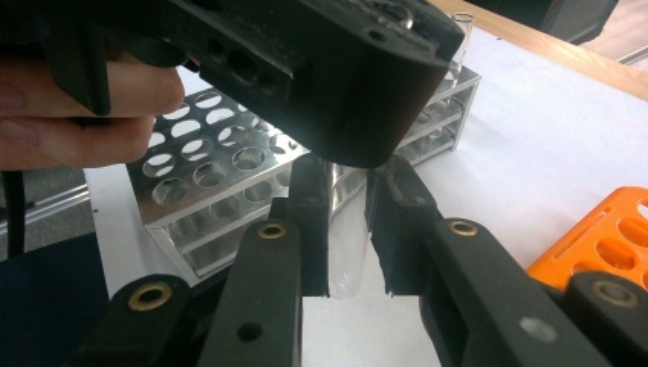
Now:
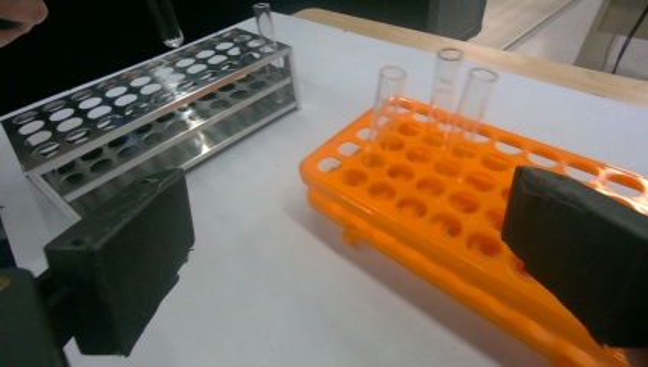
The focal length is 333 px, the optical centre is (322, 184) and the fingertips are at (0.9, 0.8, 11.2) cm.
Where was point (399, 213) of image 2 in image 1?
out of view
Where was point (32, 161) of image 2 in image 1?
[154, 206]
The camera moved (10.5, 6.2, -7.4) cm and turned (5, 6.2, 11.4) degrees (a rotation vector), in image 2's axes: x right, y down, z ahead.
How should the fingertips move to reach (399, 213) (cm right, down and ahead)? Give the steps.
Same point in image 1: out of view, so can't triangulate
Depth: about 19.9 cm
Right of the camera = (x - centre x) * depth / focal length = (399 - 322) * 19.9 / 333 = 4.6 cm
Down from the camera = (y - centre y) * depth / focal length = (213 - 184) * 19.9 / 333 = 1.7 cm
From the fingertips = (right, down, depth) - fingertips = (4.6, 1.7, 19.9) - (0.9, 0.8, 11.2) = (3.7, 0.9, 8.7) cm
Between the fingers? no
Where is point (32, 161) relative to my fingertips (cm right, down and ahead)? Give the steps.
Same point in image 1: (154, 206)
Lens distortion: small
With the camera's turn undone = (154, 206) rotated by (-5, -6.2, -11.4) degrees = (115, 277)
Disparity in y = 277 - 161 = 116 px
Pixels from centre = 277 - 184 = 93 px
Depth = (focal length * move down - pixels from centre * move ahead) / disparity = (333 * 6.2 - 93 * (-7.4)) / 116 = (2064.6 - (-688.2)) / 116 = 2752.8 / 116 = 23.7 cm
Right of the camera: about -20.9 cm
Down from the camera: about -1.7 cm
From the fingertips = (right, down, depth) - fingertips = (-20.9, -1.7, 23.7) - (0.9, 0.8, 11.2) = (-21.8, -2.5, 12.5) cm
Between the fingers? no
